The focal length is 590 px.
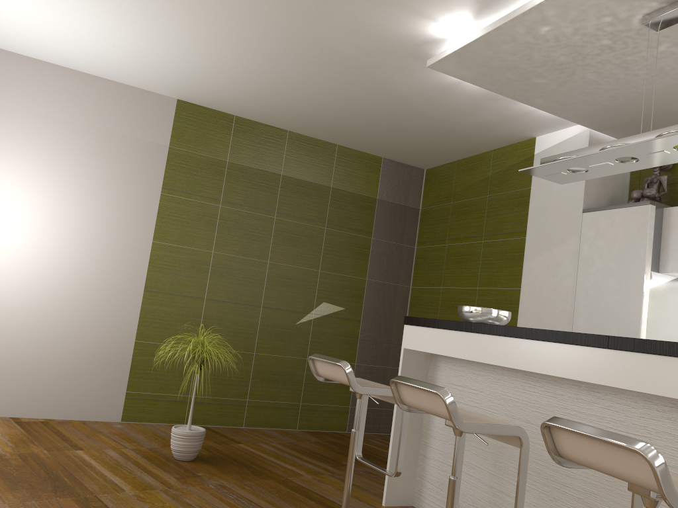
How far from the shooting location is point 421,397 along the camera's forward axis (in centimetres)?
233

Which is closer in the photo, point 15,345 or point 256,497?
point 256,497

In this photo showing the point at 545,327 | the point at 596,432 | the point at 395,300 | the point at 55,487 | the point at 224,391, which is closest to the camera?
the point at 596,432

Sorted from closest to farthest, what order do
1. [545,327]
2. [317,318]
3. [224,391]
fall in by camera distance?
[545,327]
[224,391]
[317,318]

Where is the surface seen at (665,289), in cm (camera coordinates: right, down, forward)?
(211, 23, 381)

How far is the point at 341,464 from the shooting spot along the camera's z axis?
4.38m

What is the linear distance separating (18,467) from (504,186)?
13.4 ft

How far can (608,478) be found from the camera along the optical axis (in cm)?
244

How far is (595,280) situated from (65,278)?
3.97 meters

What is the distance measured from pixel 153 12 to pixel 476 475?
328 cm

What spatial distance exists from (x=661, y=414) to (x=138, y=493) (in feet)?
8.37

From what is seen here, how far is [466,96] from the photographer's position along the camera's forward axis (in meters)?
4.20

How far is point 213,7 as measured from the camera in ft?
11.3

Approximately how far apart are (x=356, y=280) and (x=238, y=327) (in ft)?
4.14

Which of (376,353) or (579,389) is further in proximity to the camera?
(376,353)

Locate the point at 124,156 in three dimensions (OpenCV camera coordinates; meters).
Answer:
(-1.78, -0.81, 4.86)

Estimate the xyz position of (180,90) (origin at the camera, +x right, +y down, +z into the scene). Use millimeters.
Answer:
(-1312, -1356, 4858)

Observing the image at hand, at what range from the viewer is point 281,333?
541cm

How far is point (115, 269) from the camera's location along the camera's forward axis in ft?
15.7

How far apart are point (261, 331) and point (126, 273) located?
128cm

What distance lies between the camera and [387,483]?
350cm

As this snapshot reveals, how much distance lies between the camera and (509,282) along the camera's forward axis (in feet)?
15.7

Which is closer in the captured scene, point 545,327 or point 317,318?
point 545,327
